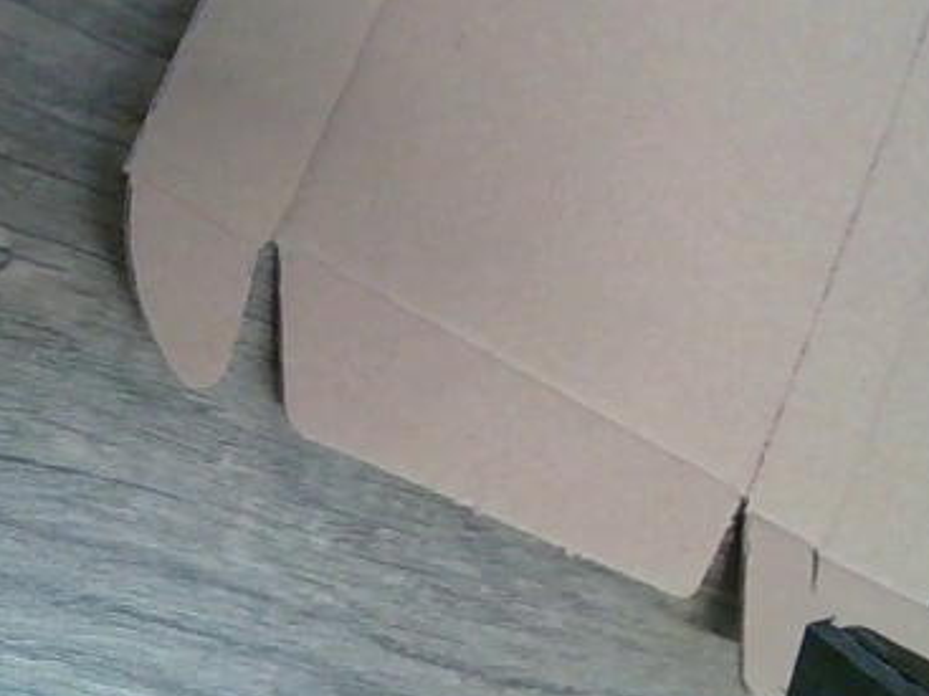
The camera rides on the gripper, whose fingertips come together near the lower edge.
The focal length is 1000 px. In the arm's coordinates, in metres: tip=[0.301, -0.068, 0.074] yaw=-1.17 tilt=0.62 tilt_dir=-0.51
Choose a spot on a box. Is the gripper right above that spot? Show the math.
Box: at (649, 69)
Going straight down, the gripper lands at: (123, 530)
Offset right in the picture ≈ 0.110 m
Offset up in the picture ≈ 0.078 m
Picture right, in the arm's axes = (cos(yaw), sin(yaw)) = (cos(-1.17), sin(-1.17)) = (0.390, -0.921)
Picture up, in the arm's axes = (-sin(yaw), cos(yaw)) = (0.921, 0.390)
Move = offset right · picture right + offset up · picture up = 0.110 · (0.390, -0.921) + 0.078 · (0.921, 0.390) = (0.115, -0.071) m
Goal = tip + move = (0.301, -0.068) + (0.115, -0.071) = (0.416, -0.139) m
Length of the move = √(0.115² + (-0.071)²) = 0.135 m
Lined up (within 0.02 m)? 0.135 ≥ 0.02, so no
